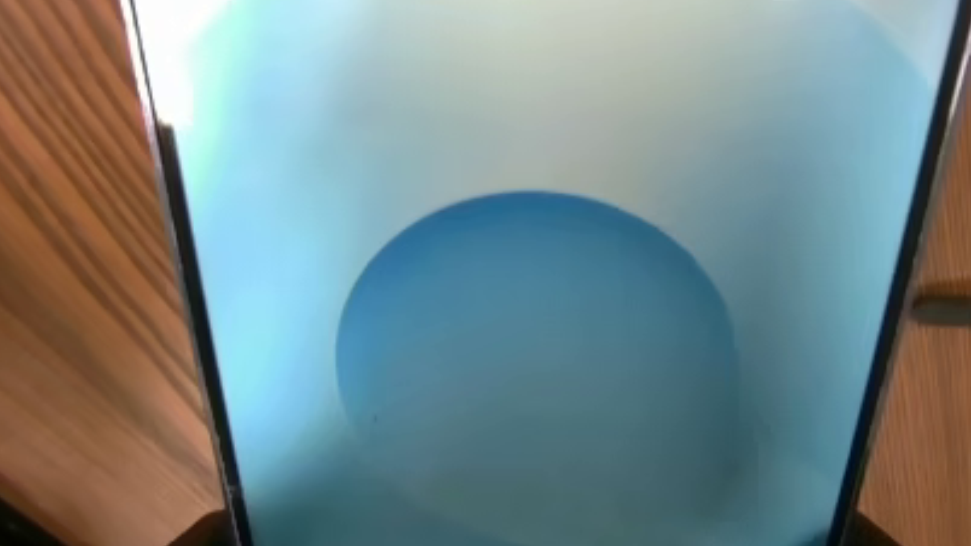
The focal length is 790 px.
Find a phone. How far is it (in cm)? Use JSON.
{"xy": [554, 95], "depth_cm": 7.0}
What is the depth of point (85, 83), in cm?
23.7
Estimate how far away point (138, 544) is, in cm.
37.2
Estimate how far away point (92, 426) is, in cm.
32.3
